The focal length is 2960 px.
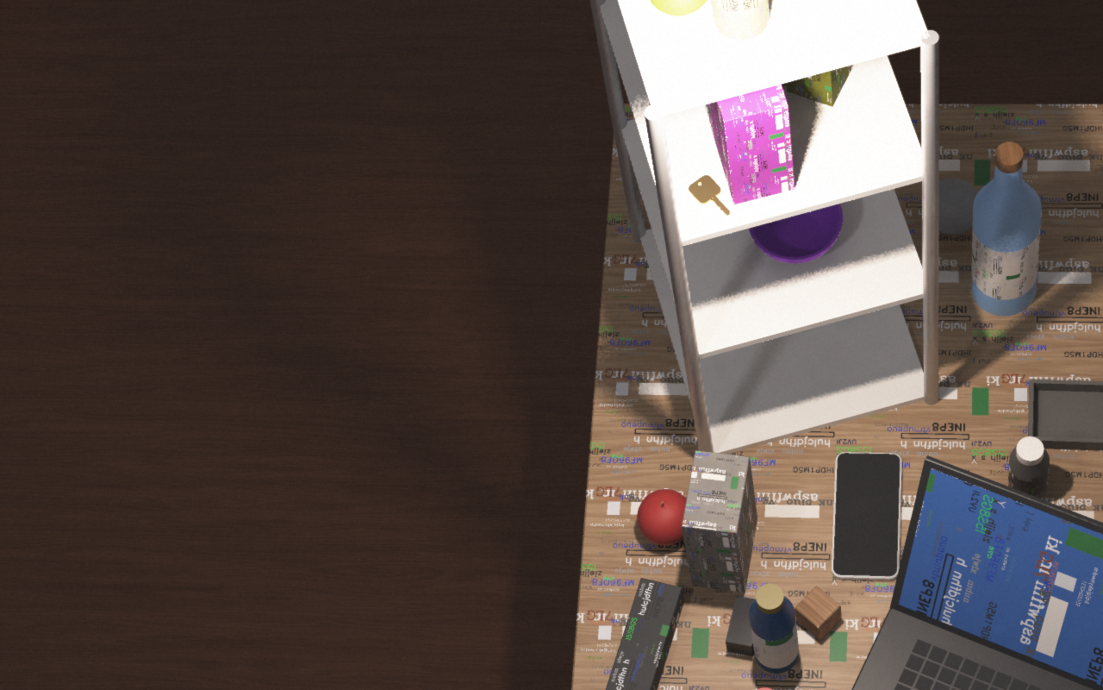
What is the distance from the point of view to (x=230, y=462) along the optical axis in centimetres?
446.5

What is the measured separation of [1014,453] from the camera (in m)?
3.302

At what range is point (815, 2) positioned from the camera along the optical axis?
2.810 m

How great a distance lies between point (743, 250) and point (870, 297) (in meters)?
0.152

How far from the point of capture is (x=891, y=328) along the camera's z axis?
136.56 inches

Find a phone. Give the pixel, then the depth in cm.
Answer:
(867,516), 336.1 cm

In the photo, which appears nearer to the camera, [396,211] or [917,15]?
[917,15]

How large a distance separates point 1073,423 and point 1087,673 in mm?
317

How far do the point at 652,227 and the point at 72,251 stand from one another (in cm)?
164.0

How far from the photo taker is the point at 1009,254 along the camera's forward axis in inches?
131.62

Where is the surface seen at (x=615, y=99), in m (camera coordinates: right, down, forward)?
(0.072, -0.273, 3.296)

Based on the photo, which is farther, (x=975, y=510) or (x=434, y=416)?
(x=434, y=416)

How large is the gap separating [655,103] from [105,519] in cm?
189.9

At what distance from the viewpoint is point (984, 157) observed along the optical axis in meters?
3.575

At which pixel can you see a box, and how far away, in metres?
(754, 143), 2.908 metres

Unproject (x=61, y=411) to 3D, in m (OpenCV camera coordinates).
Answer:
(-0.753, 0.103, 4.541)

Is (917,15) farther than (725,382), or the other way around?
(725,382)

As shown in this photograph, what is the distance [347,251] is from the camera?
4617 mm

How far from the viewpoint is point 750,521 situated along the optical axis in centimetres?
331.3
